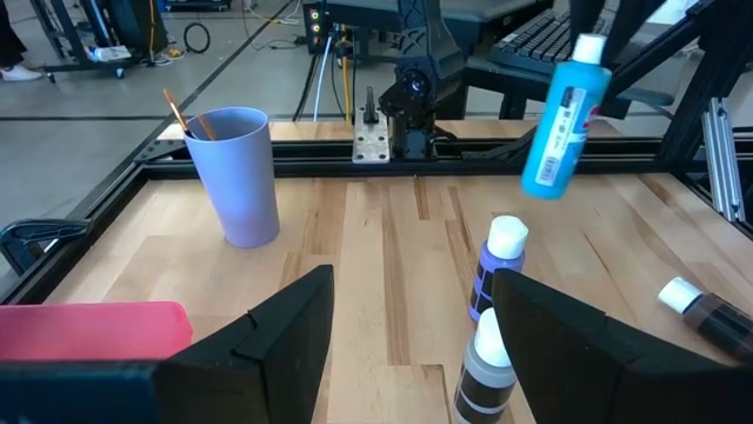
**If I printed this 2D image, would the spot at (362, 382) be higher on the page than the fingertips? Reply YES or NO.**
NO

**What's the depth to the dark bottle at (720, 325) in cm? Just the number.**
30.1

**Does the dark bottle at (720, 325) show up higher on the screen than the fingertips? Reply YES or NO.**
NO

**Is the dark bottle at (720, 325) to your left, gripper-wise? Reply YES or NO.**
NO

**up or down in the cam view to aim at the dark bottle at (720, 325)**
down

